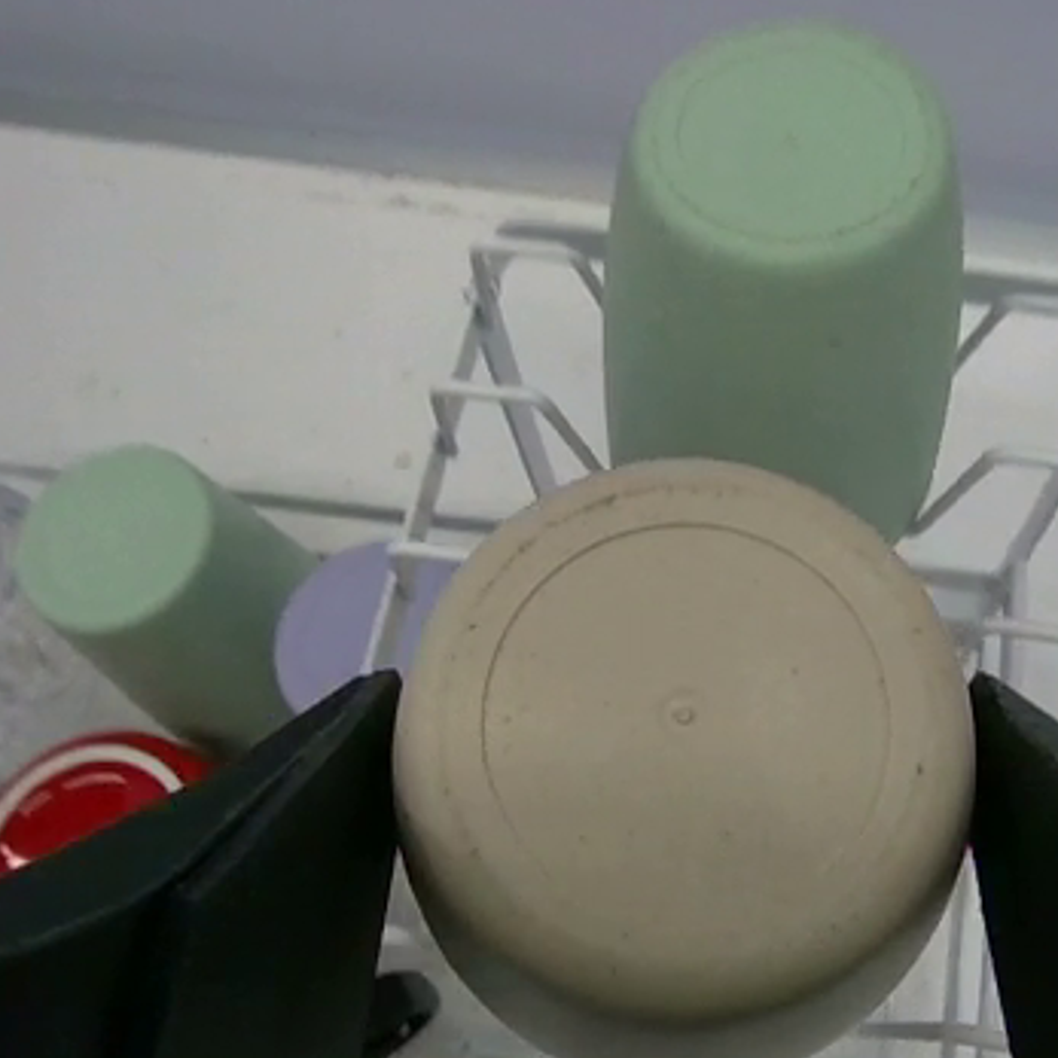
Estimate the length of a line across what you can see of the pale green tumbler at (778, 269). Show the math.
Real span ≈ 6.0 cm
Edge pixels: (607, 248), (958, 292)
Span in the image = sqrt((958 - 607)^2 + (292 - 248)^2) = 354 px
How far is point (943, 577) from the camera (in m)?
0.498
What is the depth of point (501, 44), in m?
0.571
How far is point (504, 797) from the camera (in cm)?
11.6
